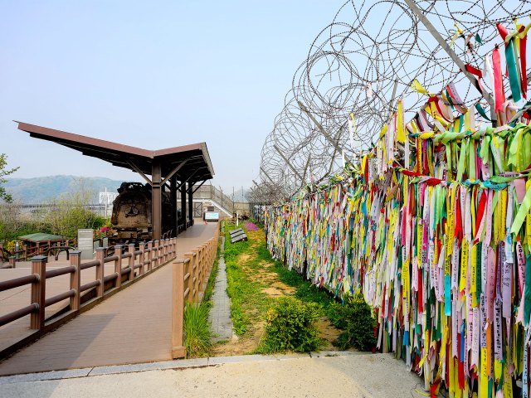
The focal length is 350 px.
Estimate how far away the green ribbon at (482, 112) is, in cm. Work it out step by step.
Edge pixels: (478, 101), (489, 121)
True size ~ 16.7 cm
Size in the image = sqrt((489 - 478)**2 + (121 - 101)**2) = 23 px
Distance = focal length * true size / size in the image = 350 * 16.7 / 23 = 254.1 cm
